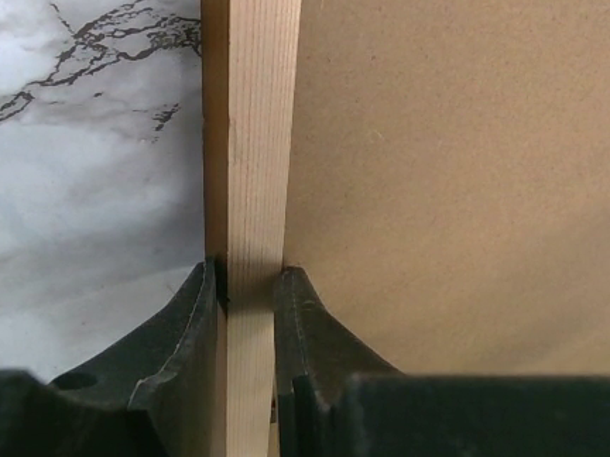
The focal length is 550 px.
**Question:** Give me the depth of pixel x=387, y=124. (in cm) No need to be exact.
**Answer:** 14

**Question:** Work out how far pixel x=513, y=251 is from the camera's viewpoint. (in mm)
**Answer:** 197

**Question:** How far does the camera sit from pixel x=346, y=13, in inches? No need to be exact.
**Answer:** 5

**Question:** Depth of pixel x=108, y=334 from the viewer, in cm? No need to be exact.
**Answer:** 16

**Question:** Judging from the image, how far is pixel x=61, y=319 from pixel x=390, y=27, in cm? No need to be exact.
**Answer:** 11

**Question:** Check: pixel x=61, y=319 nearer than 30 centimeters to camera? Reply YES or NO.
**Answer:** YES

